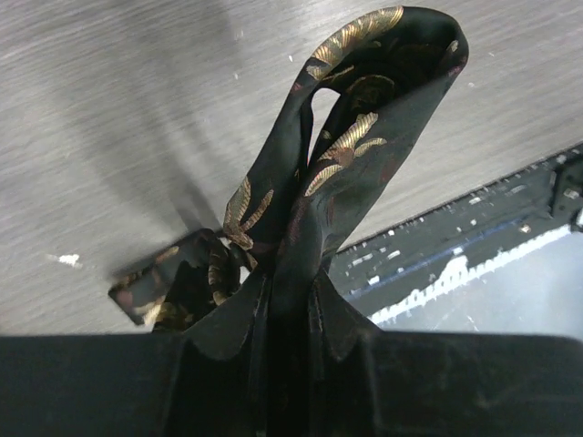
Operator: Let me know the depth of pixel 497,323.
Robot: About 53.9 centimeters from the camera.
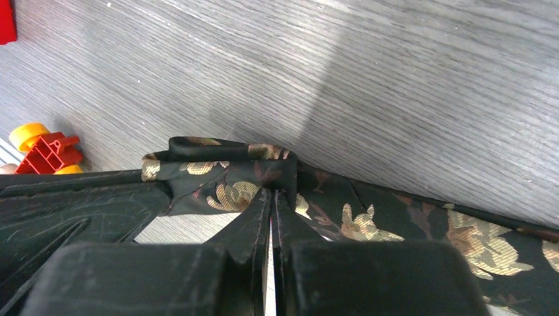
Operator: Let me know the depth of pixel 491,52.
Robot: About 9.5 centimeters from the camera.
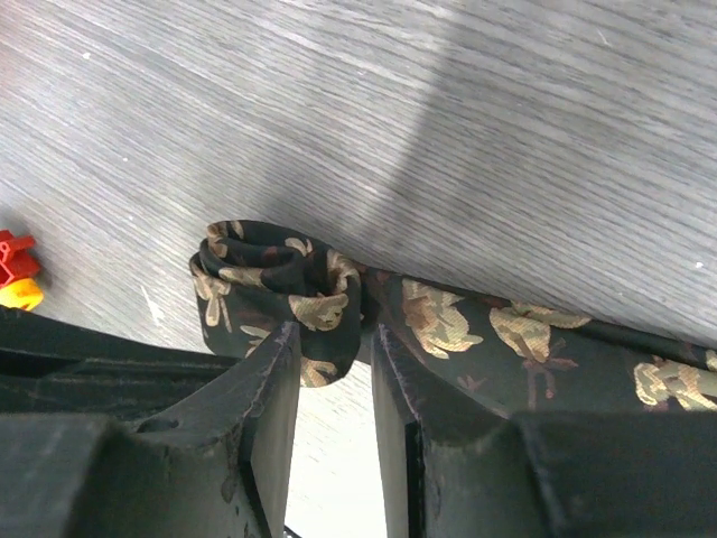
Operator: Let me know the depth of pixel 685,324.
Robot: About 14.1 centimeters from the camera.
